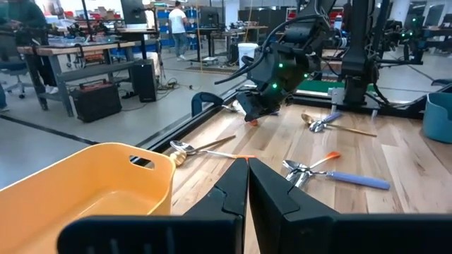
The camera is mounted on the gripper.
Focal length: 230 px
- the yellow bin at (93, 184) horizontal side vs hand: left
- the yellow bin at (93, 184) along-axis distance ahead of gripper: 18.0 cm
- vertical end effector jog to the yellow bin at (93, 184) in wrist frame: down by 12.9 cm
